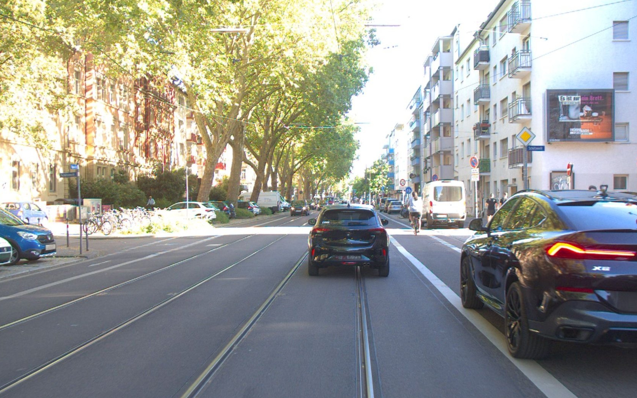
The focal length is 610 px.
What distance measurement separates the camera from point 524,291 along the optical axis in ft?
17.8

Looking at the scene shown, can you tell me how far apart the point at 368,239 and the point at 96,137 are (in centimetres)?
4319

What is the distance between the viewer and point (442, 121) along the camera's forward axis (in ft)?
207

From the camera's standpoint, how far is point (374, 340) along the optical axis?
6798 millimetres

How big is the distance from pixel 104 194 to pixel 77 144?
4931mm

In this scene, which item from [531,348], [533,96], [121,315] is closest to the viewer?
[531,348]

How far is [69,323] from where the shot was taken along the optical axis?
8034mm

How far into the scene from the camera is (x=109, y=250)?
21743mm

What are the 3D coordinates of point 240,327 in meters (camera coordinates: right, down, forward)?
(-0.96, 1.51, 7.56)

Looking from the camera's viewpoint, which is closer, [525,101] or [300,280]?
[300,280]

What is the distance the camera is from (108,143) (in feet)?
173

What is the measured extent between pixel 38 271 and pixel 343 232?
8.82 metres

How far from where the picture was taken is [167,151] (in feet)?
234

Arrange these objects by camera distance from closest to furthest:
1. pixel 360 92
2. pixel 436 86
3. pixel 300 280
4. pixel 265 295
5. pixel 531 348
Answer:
pixel 531 348 → pixel 265 295 → pixel 300 280 → pixel 360 92 → pixel 436 86

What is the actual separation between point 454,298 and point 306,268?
4.91 meters

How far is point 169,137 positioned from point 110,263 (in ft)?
184

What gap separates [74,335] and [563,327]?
211 inches

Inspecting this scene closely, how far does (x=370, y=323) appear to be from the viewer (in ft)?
25.4

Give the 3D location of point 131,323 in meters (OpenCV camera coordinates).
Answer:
(-2.38, 1.51, 7.87)

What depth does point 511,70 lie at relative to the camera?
37.6 metres

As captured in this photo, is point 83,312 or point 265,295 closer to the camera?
point 83,312

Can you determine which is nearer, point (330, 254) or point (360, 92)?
point (330, 254)

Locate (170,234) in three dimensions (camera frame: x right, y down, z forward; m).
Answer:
(-7.10, 1.61, 29.53)
